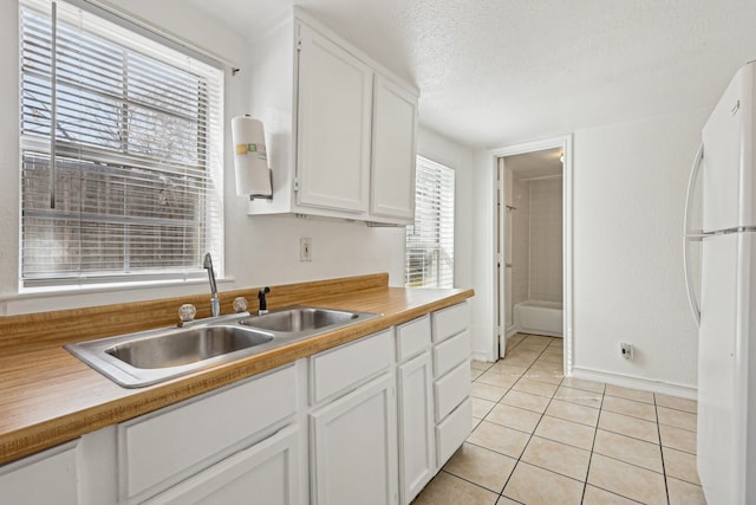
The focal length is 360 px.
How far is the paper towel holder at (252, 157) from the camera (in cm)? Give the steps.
Endpoints: (246, 114), (254, 199)
Physical size ≈ 36.1 cm
Apparent size = sqrt((254 - 246)^2 + (199 - 114)^2) = 85 px
Distance from the camera = focal length * physical size / apparent size = 360 * 36.1 / 85 = 152.9 cm
